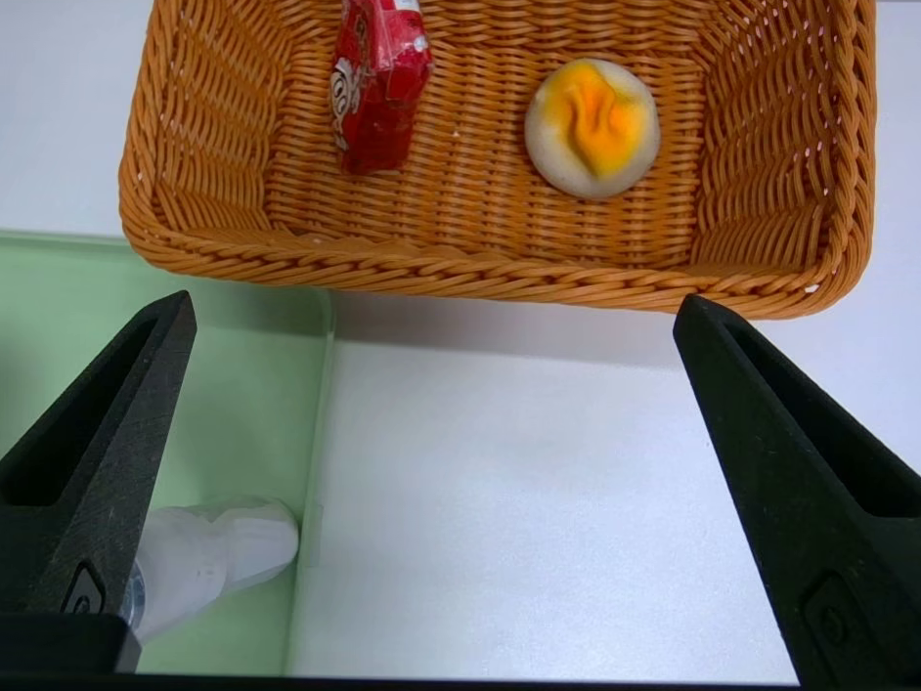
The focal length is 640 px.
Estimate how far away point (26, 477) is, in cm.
7.8
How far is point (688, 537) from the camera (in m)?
0.297
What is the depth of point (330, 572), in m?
0.313
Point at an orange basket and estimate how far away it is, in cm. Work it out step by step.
Location: (490, 271)
Opposite edges: (123, 153), (875, 153)
Apparent size = 875 - 123 = 752 px
Actual size ~ 29.6 cm
Distance from the camera = focal length * actual size / apparent size = 640 * 29.6 / 752 = 25.2 cm
